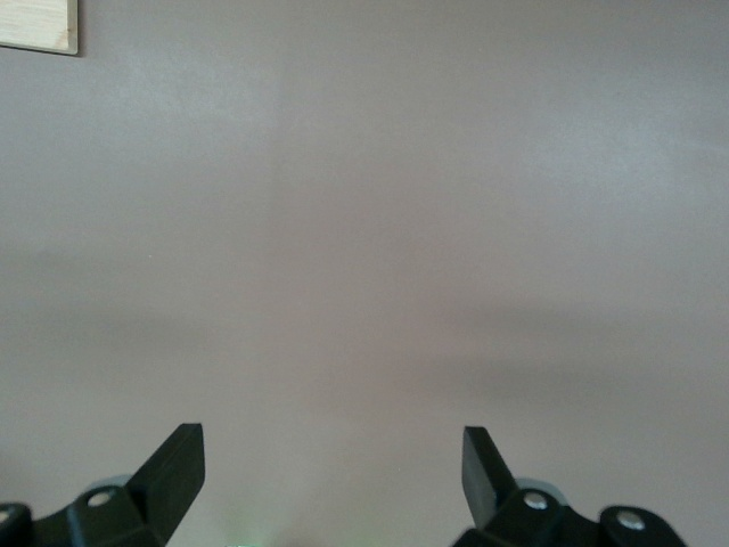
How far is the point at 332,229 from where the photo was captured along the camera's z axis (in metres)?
0.536

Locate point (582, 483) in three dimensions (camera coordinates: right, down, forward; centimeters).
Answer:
(29.7, 28.8, 60.4)

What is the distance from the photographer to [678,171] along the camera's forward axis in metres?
0.520

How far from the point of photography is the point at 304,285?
550 millimetres

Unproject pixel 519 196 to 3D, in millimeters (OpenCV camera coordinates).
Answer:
(183, -94, 527)

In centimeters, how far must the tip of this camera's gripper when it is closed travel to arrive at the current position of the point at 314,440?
46.4

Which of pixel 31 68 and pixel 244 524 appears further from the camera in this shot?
pixel 244 524

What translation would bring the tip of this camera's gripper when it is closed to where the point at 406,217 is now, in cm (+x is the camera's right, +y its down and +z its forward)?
(5.7, -13.0, 36.9)

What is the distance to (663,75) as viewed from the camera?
19.61 inches

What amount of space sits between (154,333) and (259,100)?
31.9 cm

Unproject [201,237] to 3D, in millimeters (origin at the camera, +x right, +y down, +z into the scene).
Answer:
(-204, -46, 539)

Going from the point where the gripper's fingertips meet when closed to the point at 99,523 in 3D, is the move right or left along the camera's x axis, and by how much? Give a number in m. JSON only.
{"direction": "left", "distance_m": 0.050}

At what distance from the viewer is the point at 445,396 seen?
57.9 cm

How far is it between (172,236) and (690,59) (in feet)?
2.092

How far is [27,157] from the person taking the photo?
0.521m

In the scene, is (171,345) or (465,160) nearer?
(465,160)

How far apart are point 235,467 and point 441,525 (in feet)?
0.986

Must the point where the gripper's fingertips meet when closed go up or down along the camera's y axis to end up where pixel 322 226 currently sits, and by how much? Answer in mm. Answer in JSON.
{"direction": "up", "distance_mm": 119}

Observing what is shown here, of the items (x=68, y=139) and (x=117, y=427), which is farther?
(x=117, y=427)

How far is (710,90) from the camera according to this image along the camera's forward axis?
50.1cm

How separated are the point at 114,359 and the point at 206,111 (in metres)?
0.339

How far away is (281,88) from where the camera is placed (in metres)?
0.504

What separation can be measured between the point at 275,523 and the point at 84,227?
0.472 m

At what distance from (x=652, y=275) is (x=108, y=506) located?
0.608 m

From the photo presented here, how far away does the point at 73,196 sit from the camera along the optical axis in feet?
1.737
